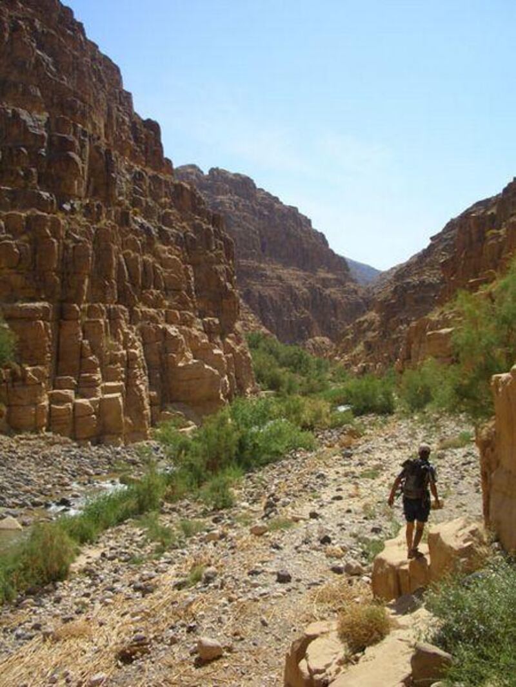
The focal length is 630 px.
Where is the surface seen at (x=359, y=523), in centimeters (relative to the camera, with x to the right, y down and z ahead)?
(200, 355, 1238)

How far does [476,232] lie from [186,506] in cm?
4493

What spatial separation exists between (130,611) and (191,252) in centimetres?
3507

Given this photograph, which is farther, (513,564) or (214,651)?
(214,651)

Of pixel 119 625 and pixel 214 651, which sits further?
pixel 119 625

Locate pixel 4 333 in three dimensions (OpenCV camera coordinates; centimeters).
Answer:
(-1067, -42, 2647)

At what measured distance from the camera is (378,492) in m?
15.2

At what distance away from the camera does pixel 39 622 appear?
390 inches

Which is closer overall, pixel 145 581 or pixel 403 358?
pixel 145 581

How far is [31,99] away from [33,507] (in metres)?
26.2

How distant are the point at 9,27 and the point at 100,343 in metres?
21.5

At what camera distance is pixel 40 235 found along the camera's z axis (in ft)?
97.7

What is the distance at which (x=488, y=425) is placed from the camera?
848 centimetres

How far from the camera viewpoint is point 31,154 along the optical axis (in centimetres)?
3225

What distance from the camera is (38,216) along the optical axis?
30.0 metres

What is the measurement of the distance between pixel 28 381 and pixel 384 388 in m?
18.8

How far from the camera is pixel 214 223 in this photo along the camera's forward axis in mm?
48000

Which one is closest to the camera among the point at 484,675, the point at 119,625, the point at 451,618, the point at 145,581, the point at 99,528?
the point at 484,675

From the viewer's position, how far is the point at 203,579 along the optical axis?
10398mm

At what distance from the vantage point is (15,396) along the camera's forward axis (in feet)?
88.0

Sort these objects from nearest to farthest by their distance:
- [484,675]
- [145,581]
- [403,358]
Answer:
[484,675], [145,581], [403,358]

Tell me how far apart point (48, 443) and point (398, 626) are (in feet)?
74.2

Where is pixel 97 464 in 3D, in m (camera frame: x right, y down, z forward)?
(-6.47, 4.86, 25.23)
